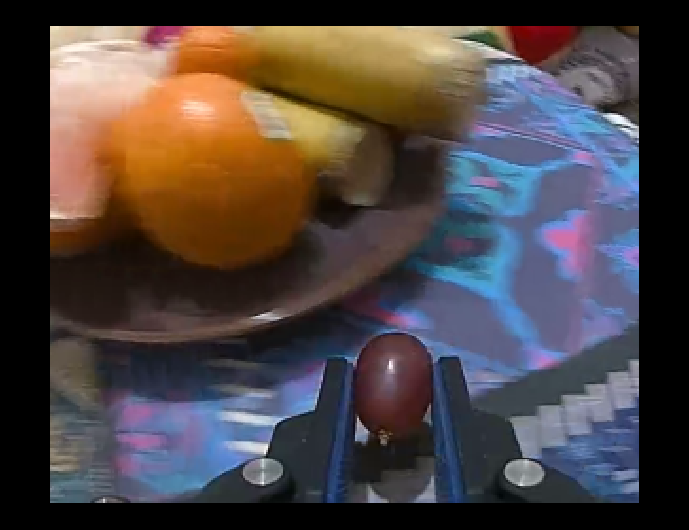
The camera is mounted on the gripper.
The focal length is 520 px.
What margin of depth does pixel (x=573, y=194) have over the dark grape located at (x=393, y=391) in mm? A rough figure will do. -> 103 mm
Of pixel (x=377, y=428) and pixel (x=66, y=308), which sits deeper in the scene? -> pixel (x=66, y=308)
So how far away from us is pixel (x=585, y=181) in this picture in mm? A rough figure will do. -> 224 mm
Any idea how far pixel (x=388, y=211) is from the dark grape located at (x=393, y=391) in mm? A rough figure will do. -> 92 mm
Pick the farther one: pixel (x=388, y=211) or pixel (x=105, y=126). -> pixel (x=388, y=211)
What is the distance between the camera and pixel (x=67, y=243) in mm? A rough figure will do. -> 171 mm
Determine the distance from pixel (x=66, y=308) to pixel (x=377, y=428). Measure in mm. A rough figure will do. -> 109 mm
